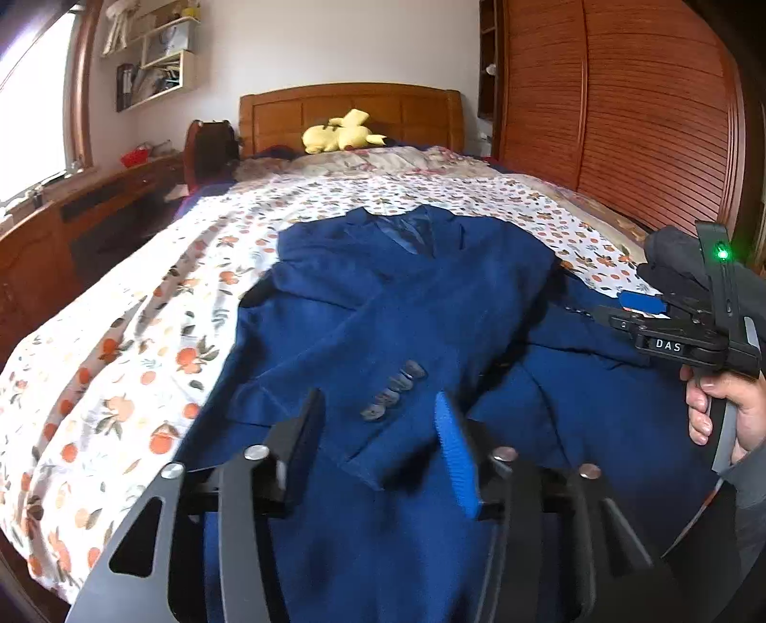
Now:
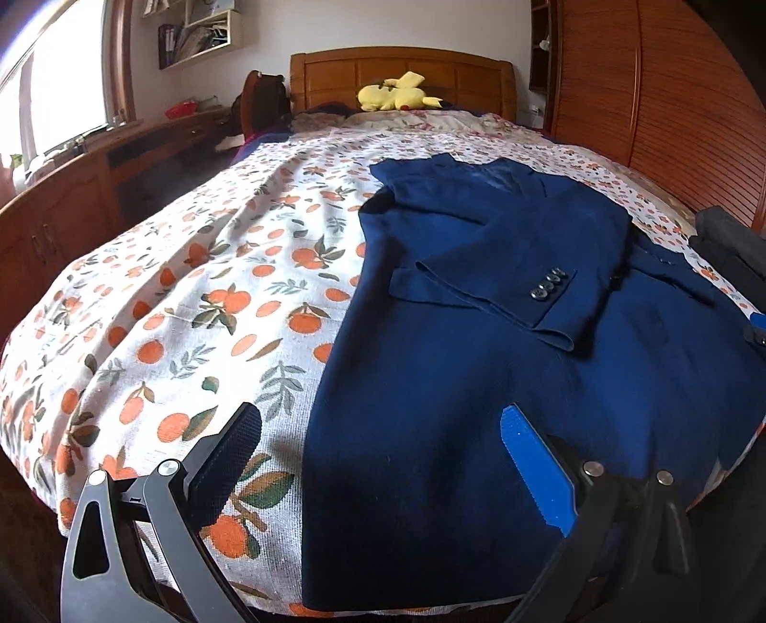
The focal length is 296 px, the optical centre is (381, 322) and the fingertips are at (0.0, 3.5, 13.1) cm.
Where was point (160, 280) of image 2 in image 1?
[79, 378]
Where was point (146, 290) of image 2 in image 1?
[69, 388]
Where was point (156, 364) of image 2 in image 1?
[72, 464]
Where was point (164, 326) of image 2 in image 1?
[78, 430]
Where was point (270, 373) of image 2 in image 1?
[129, 489]
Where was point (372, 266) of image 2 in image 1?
[220, 382]
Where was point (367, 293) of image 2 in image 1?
[202, 419]
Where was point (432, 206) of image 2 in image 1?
[307, 293]
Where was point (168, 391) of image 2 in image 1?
[80, 489]
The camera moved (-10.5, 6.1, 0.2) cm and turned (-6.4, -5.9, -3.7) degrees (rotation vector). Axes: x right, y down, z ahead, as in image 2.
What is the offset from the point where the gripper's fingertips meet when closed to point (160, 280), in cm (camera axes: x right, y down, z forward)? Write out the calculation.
In image 1: (79, 378)
Lens distortion: too large to triangulate
Estimated depth ≈ 22.9 cm
Right of the camera ≈ -21.9 cm
Down from the camera ≈ -4.2 cm
From the fingertips = (right, down, depth) - fingertips = (-21.9, -4.2, 22.9) - (0.0, 3.5, 13.1) = (-21.9, -7.7, 9.8) cm
Between the fingers? no
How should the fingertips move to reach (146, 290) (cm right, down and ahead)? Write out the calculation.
In image 1: (69, 388)
Lens distortion: too large to triangulate
Estimated depth ≈ 21.2 cm
Right of the camera ≈ -22.2 cm
Down from the camera ≈ -3.1 cm
From the fingertips = (right, down, depth) - fingertips = (-22.2, -3.1, 21.2) - (0.0, 3.5, 13.1) = (-22.2, -6.6, 8.1) cm
Between the fingers? no
